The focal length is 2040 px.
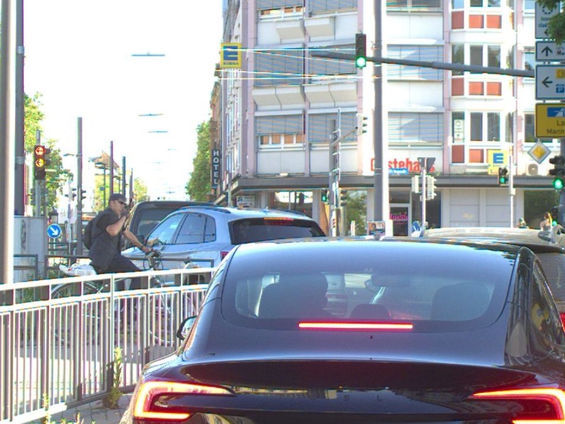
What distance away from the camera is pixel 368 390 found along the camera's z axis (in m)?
6.82

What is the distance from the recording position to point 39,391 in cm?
1262

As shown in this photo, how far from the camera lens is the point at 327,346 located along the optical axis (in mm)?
6897

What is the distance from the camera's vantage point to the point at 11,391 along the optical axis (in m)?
12.3

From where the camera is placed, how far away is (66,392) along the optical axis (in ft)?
43.0

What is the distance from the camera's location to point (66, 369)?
13106 mm

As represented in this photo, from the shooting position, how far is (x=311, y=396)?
6.85 metres

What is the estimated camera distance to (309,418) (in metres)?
6.84

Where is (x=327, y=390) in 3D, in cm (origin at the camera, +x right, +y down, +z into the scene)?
(15, 60, 696)

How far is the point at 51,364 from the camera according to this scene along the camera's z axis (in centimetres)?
1290
